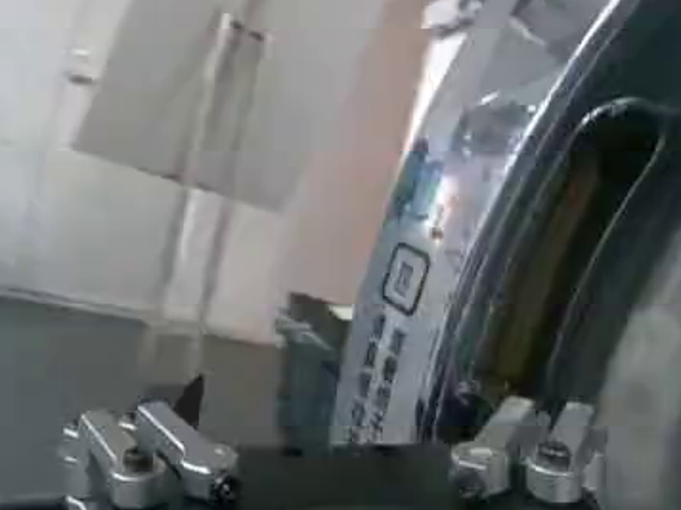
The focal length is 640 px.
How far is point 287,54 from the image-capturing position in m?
1.481

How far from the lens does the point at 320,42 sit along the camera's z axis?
1521mm

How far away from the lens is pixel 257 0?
139.7 cm

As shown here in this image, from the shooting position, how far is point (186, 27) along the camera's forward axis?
4.327 ft

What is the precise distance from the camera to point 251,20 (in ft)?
4.598

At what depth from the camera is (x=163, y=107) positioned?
4.393 feet

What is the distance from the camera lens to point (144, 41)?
1.273 meters

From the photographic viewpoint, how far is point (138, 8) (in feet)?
4.110

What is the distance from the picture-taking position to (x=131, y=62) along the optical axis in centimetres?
126.9
